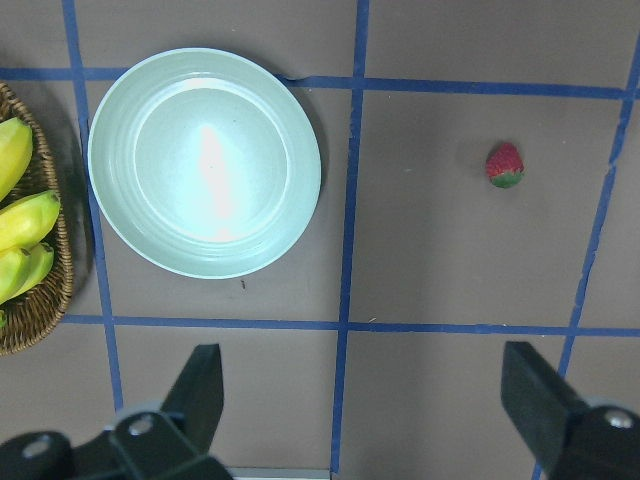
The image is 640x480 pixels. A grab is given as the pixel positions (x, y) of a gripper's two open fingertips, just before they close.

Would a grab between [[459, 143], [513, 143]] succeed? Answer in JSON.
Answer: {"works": false, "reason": "slips"}

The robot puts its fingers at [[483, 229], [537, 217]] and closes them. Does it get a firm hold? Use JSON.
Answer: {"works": false, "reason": "misses"}

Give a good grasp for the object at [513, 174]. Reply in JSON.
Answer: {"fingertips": [[473, 166], [526, 163]]}

